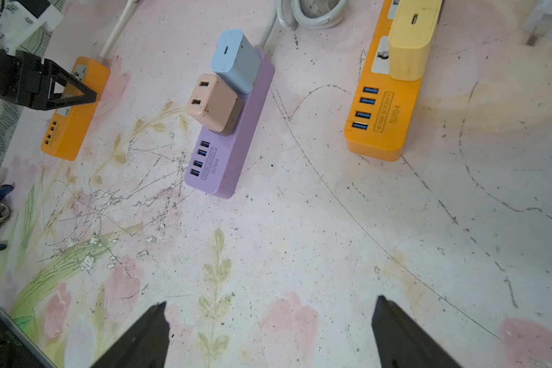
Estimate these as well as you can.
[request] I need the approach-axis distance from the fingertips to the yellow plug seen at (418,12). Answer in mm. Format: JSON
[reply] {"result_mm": 148}
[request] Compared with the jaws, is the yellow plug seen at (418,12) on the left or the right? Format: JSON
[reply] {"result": "right"}
